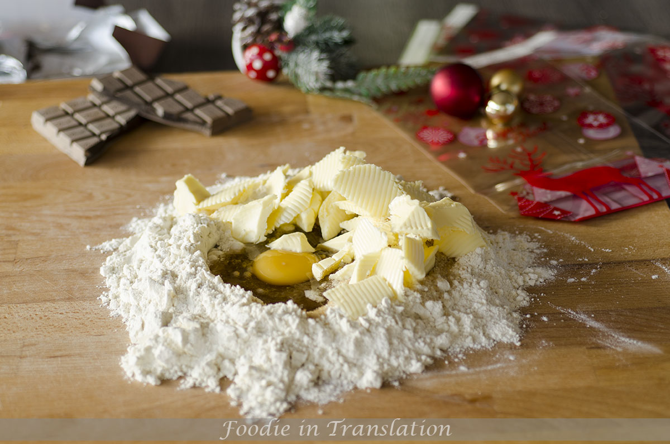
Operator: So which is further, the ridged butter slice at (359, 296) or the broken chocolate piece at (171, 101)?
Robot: the broken chocolate piece
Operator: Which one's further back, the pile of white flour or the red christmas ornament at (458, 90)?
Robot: the red christmas ornament
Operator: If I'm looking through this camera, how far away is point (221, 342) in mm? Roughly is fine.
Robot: around 652 millimeters
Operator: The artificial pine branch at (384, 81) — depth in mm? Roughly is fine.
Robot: around 917 millimeters
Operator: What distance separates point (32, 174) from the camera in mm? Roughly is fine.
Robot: around 828 millimeters
